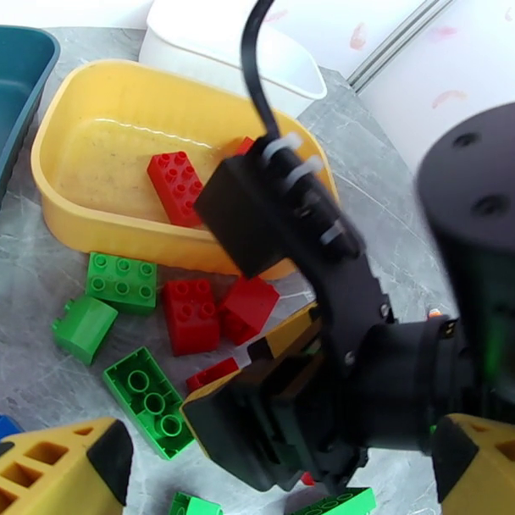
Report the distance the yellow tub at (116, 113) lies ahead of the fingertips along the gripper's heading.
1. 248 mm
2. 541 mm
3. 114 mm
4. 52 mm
1.
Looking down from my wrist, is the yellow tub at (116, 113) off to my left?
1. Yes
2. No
1.
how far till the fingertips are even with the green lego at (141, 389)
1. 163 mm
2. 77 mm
2.
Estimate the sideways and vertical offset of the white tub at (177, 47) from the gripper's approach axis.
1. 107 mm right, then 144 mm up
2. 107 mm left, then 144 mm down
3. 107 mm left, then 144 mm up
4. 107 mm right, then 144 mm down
3.
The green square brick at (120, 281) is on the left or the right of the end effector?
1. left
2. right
1.
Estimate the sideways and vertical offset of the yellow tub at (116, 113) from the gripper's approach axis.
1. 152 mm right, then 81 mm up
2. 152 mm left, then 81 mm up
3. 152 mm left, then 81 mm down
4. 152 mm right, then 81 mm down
2.
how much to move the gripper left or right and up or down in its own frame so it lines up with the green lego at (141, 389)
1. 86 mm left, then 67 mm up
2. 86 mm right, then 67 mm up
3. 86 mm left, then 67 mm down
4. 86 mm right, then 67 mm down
3.
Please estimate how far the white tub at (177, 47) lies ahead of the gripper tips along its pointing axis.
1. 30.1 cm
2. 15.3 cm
1.
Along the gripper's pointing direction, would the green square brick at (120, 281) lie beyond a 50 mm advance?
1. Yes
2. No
1.
